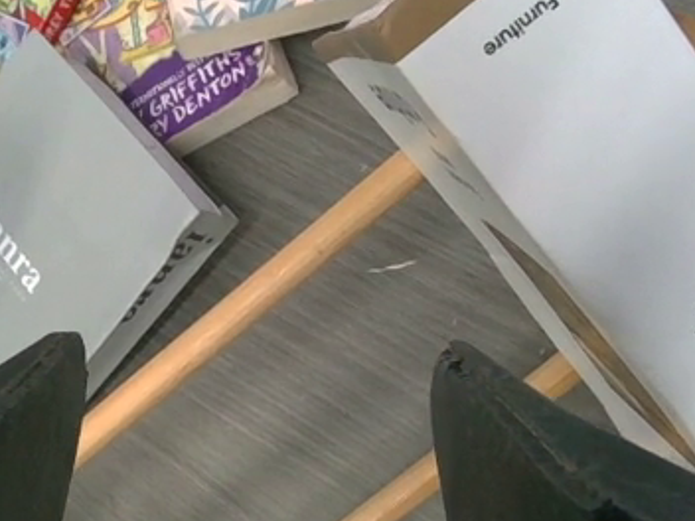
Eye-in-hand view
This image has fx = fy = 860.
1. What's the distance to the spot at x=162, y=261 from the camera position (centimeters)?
around 42.0 centimeters
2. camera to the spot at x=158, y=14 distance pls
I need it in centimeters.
around 47.8 centimeters
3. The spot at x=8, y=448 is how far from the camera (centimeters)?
around 10.5 centimeters
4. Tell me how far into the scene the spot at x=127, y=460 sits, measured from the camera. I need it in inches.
around 18.1 inches
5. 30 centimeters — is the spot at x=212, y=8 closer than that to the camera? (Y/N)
N
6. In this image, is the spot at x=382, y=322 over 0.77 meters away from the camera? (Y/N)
N
